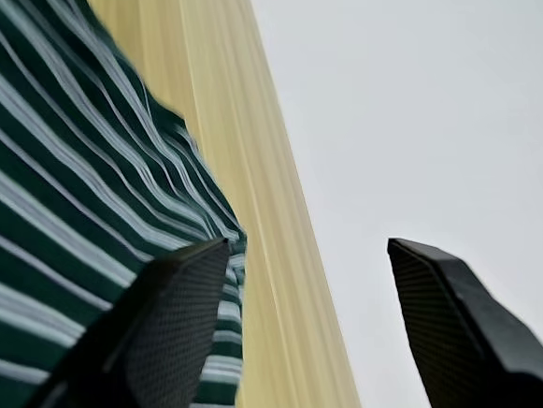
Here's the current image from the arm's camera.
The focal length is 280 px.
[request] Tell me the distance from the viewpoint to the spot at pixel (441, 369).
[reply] about 6.2 cm
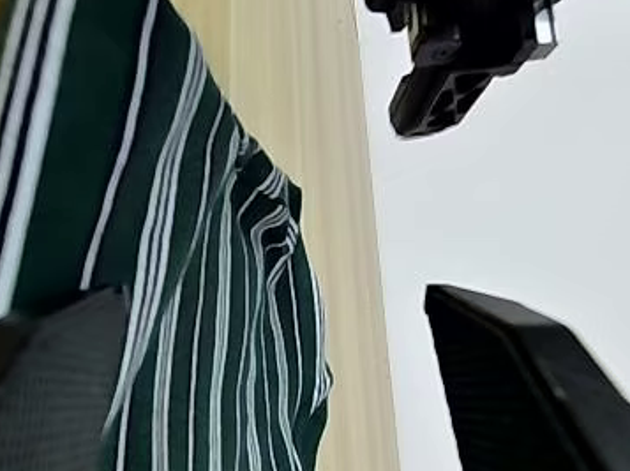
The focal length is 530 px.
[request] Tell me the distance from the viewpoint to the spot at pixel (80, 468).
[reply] about 8.0 cm
